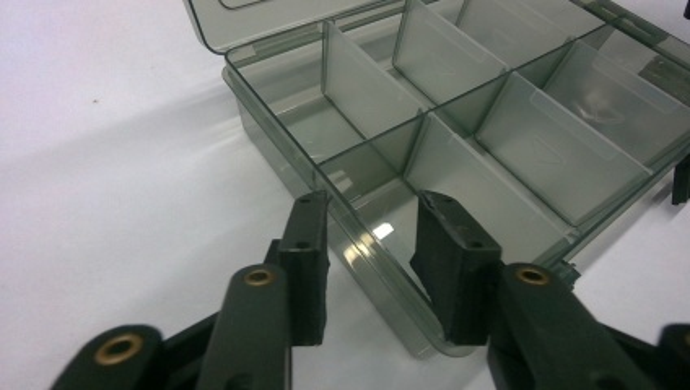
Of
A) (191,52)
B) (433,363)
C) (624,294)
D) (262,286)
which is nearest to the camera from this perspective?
(262,286)

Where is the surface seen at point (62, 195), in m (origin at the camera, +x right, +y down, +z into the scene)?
(-0.113, 0.000, 0.140)

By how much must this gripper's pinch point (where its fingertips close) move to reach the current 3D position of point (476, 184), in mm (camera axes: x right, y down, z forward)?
(36, -11, 8)

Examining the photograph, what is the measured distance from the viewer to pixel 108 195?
0.14 meters

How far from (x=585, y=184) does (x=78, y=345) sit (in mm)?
191

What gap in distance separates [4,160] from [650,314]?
26.8cm

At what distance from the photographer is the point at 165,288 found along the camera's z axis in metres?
0.12

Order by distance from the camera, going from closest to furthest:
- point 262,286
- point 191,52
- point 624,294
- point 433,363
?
point 262,286, point 433,363, point 624,294, point 191,52

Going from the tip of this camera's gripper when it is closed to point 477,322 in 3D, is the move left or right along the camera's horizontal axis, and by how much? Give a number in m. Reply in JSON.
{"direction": "right", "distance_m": 0.017}

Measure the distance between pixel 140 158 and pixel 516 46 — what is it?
0.640 feet

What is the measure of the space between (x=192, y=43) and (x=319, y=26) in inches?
3.55

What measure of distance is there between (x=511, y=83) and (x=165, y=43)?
0.18 metres

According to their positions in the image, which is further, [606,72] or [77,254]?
[606,72]

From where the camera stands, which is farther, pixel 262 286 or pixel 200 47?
pixel 200 47

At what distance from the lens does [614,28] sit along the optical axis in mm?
186

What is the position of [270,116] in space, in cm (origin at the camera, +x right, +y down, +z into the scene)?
(-2.5, -2.6, 11.8)

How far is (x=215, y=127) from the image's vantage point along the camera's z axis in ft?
0.55

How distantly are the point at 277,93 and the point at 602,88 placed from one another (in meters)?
0.15

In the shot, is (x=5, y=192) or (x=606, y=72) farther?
(x=606, y=72)

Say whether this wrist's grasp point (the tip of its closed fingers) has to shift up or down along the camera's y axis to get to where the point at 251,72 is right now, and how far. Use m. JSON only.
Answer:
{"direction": "up", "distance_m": 0.058}

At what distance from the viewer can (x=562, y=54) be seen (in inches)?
6.53

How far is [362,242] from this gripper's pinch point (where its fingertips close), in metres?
0.02

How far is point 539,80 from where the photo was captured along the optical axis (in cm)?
17.4

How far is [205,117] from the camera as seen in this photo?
17.0 centimetres

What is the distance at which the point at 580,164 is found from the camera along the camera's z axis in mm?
139

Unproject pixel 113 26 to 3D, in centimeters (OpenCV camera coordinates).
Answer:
(-13.2, -9.6, 20.0)

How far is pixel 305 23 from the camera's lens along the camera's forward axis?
0.15 m
